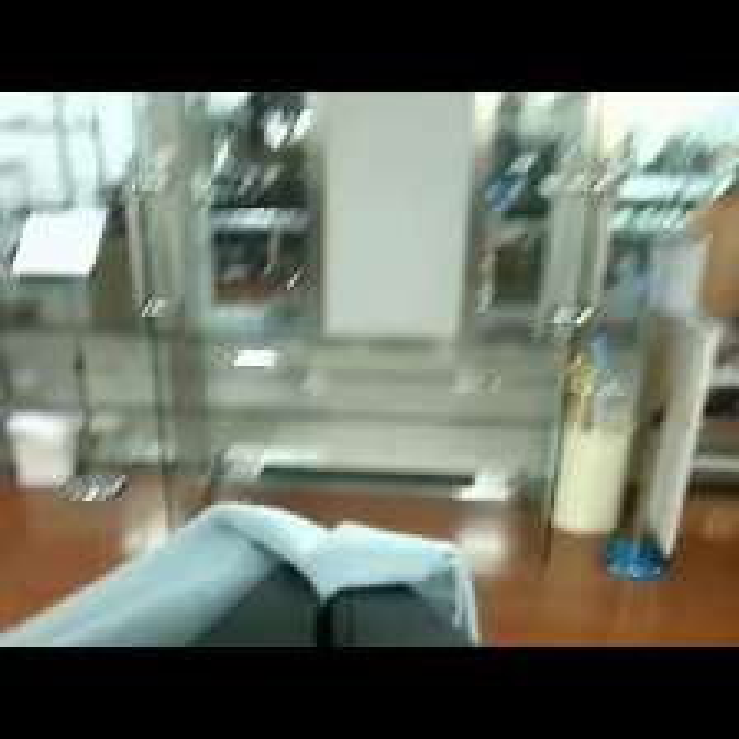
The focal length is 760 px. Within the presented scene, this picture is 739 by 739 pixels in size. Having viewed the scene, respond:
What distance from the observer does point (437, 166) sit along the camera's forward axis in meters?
1.572

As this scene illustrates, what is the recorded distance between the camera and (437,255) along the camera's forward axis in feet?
5.365

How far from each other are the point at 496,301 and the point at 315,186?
465mm

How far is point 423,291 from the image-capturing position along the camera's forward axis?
65.58 inches

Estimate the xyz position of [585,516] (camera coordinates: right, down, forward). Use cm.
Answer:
(52.6, 21.0, 150.3)

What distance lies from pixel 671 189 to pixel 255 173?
0.849 meters

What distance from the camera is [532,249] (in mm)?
1597

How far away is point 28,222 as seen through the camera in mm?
1780

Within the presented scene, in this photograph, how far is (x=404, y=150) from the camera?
1571 mm

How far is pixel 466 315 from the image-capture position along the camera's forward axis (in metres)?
1.669

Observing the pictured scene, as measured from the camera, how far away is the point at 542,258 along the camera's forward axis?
1.601m

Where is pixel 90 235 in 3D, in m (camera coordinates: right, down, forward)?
(-0.536, -0.407, 1.762)

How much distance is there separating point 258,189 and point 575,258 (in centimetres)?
69.0

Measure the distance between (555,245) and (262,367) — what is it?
27.65 inches

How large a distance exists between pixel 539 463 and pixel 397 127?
0.812 m

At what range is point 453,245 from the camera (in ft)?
5.323

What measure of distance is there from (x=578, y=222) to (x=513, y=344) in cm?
28.7

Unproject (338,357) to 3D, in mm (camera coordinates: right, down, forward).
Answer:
(40, -122, 1744)
